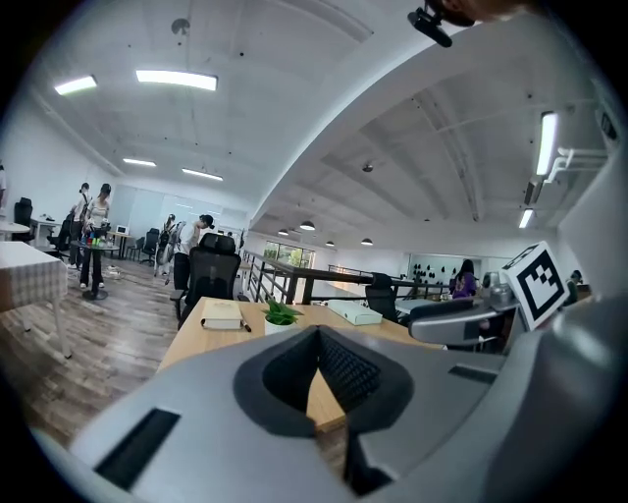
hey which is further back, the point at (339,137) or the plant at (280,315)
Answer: point at (339,137)
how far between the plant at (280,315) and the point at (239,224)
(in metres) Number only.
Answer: 5.31
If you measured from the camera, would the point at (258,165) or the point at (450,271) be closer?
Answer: point at (258,165)
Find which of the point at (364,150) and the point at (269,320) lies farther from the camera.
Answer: point at (364,150)
